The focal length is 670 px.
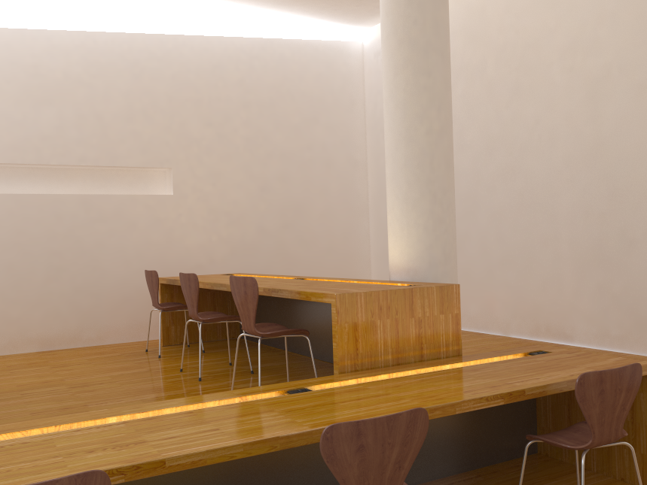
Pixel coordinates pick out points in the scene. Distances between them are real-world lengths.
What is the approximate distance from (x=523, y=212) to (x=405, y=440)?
3822mm

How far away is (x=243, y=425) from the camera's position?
2.30m

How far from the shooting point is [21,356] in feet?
18.6

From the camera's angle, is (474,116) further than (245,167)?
No

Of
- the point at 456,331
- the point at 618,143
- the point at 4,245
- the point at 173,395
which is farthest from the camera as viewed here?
the point at 4,245

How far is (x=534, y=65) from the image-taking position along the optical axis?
17.5 ft

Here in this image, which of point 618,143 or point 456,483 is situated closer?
point 456,483

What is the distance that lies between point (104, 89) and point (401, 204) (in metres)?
3.52

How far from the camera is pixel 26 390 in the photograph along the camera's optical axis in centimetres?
422

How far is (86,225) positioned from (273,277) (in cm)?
198

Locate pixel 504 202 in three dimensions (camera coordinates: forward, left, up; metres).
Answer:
(5.68, -1.55, 0.34)

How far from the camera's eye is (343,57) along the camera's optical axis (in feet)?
24.5

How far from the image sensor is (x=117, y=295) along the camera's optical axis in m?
6.25

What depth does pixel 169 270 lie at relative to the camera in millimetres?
6480

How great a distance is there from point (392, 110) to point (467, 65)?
2318 millimetres

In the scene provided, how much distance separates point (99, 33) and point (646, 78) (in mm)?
4648

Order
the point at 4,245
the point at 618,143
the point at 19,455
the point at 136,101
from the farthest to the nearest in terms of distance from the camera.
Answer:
the point at 136,101 > the point at 4,245 > the point at 618,143 > the point at 19,455

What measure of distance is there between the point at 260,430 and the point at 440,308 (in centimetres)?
151

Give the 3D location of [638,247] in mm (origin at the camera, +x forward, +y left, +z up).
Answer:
(4549, -2178, -31)

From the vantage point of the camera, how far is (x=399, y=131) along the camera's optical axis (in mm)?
4036

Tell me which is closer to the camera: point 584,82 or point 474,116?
point 584,82

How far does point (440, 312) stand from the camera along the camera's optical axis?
345 centimetres

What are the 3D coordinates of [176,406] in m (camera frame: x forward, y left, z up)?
(2.62, 0.57, -0.64)
